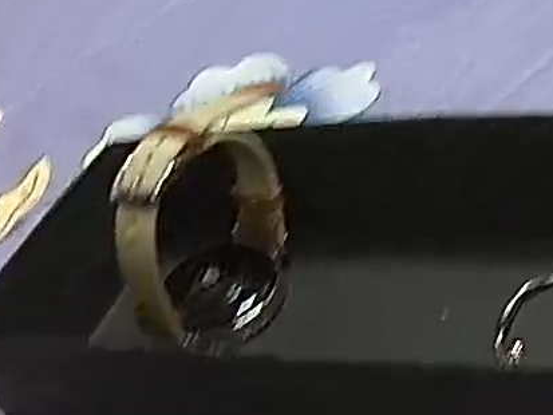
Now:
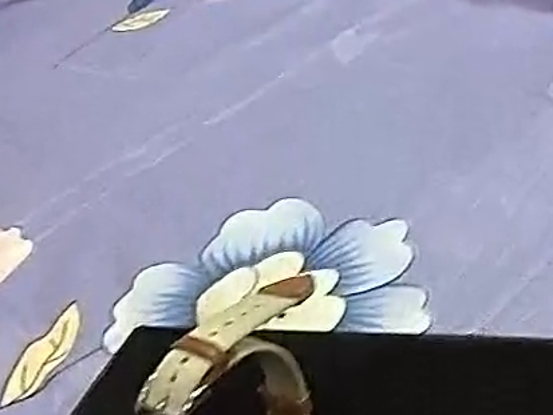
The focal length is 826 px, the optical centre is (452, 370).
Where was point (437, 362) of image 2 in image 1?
[405, 150]
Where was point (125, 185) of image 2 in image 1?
[93, 58]
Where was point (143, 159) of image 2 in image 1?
[112, 36]
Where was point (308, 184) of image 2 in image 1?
[275, 42]
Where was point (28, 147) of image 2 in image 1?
out of view
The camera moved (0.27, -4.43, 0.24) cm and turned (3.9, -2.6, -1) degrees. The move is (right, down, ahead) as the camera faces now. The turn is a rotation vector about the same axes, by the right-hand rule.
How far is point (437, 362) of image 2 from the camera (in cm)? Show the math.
Match in image 1: (405, 150)
Lens distortion: too large to triangulate
Depth by eye ≈ 22.4 cm
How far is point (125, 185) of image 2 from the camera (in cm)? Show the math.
Match in image 1: (93, 58)
Lens distortion: too large to triangulate
Depth by eye ≈ 39.9 cm
